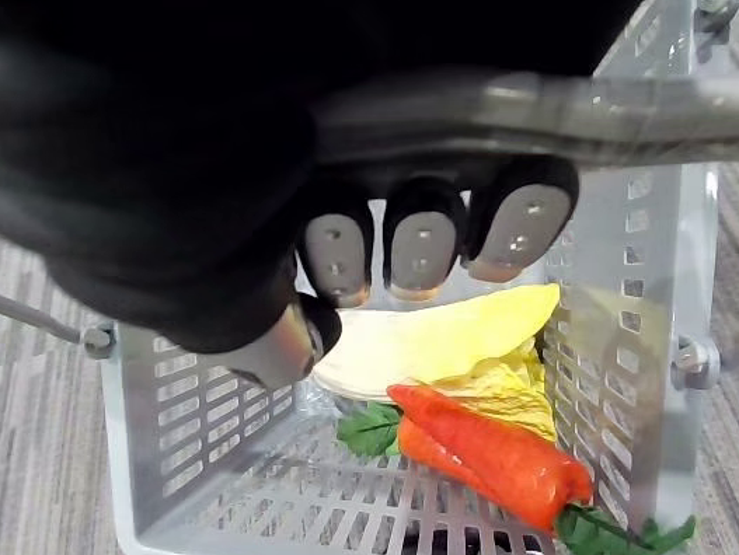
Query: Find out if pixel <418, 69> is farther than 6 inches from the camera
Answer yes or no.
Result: no
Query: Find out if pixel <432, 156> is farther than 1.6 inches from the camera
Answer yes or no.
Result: yes
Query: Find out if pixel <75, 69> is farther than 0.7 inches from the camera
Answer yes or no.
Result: yes
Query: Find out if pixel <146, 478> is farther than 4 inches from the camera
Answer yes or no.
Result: yes
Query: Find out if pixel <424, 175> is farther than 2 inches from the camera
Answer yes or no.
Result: yes
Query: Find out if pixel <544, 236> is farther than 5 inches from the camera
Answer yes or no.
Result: no
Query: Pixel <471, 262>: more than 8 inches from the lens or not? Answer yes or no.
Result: no
